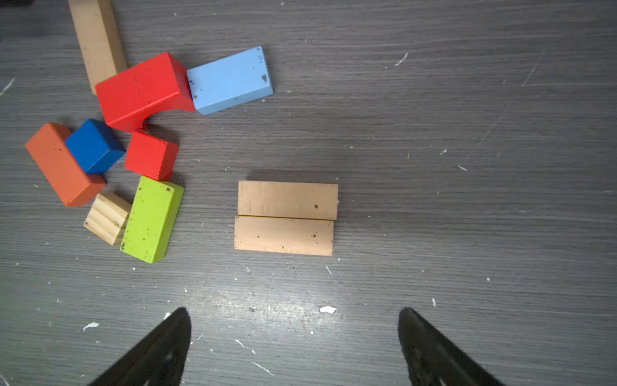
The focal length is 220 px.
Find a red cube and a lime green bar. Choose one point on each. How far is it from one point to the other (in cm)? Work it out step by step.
Red cube: at (151, 154), depth ≈ 17.2 cm
Lime green bar: at (157, 201), depth ≈ 17.3 cm
Offset across the image ≈ 3.5 cm
Depth offset = 17.3 - 17.2 = 0.1 cm
Distance = sqrt(offset across the image^2 + depth offset^2) = sqrt(3.5^2 + 0.1^2) = 3.5 cm
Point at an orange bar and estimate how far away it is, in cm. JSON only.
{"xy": [76, 185], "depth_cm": 18.2}
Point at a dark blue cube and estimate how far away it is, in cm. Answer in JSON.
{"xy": [95, 148], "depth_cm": 17.8}
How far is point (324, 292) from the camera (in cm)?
17.3
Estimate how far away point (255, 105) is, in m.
0.175
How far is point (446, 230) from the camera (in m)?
0.160
